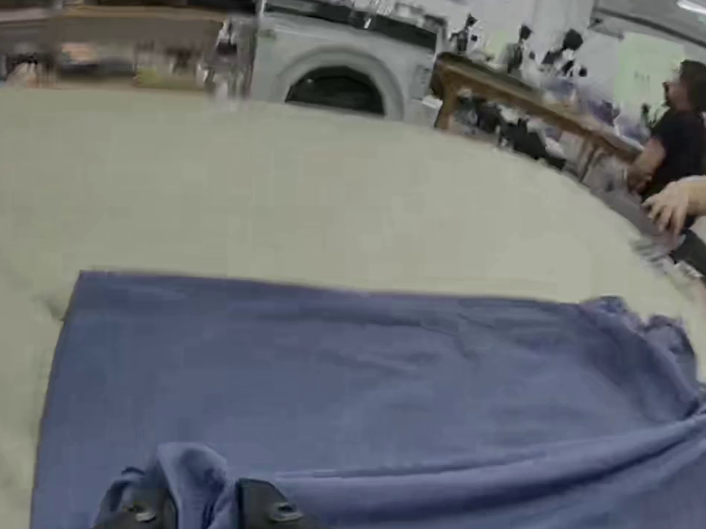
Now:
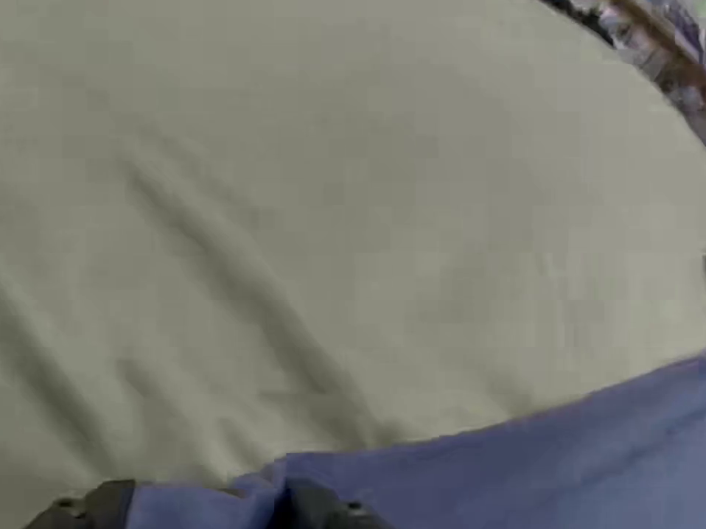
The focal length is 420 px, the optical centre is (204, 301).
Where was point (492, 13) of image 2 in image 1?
[392, 158]
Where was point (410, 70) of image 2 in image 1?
[277, 232]
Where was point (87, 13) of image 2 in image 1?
[37, 202]
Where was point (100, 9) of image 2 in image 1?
[47, 199]
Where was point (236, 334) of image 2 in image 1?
[97, 422]
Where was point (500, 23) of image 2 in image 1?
[397, 167]
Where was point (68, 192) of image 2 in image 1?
[8, 335]
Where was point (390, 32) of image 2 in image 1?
[271, 201]
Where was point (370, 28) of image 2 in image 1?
[254, 200]
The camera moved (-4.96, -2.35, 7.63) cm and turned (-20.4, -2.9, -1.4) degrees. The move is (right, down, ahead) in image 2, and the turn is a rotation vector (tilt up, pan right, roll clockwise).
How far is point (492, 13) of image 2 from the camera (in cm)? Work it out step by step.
In image 1: (392, 158)
Lens distortion: too large to triangulate
Depth: about 36.5 cm
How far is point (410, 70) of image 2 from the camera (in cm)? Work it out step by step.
In image 1: (277, 232)
Lens distortion: too large to triangulate
Depth: about 21.6 cm
